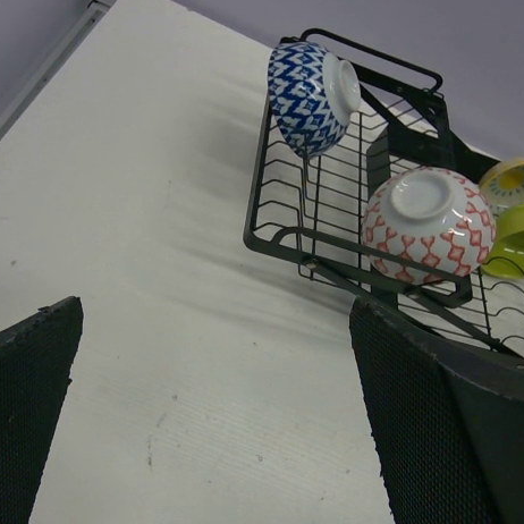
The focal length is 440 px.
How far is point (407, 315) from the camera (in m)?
0.41
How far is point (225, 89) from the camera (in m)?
0.58
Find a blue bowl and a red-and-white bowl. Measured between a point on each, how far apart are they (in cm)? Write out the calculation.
Blue bowl: pixel (312, 81), depth ≈ 39.1 cm
Red-and-white bowl: pixel (428, 224), depth ≈ 36.1 cm
Gap in the image plane ≈ 15.7 cm
Depth gap = 39.1 - 36.1 = 3.0 cm
Straight-line distance = sqrt(gap in the image plane^2 + depth gap^2) = sqrt(15.7^2 + 3.0^2) = 16.0 cm
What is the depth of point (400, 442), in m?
0.10
